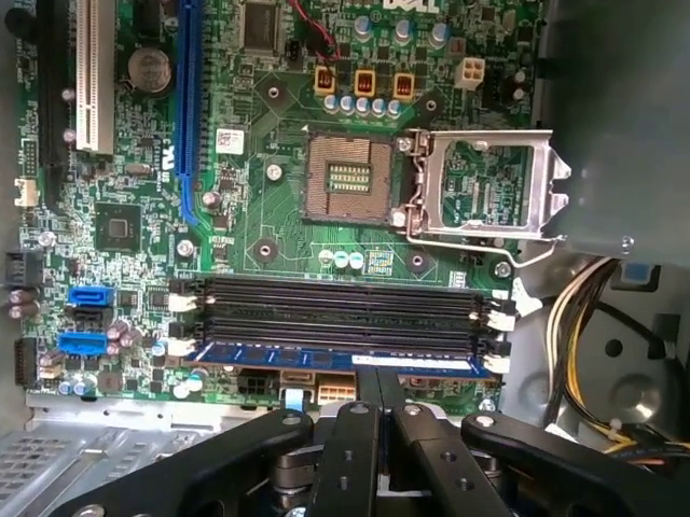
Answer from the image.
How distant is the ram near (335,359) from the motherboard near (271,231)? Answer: 6.8 centimetres
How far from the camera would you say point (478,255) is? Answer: 20.9 centimetres
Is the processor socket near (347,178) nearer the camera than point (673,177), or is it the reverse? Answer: point (673,177)
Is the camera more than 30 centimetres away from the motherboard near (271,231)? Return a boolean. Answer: false
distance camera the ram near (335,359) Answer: 19.2 centimetres
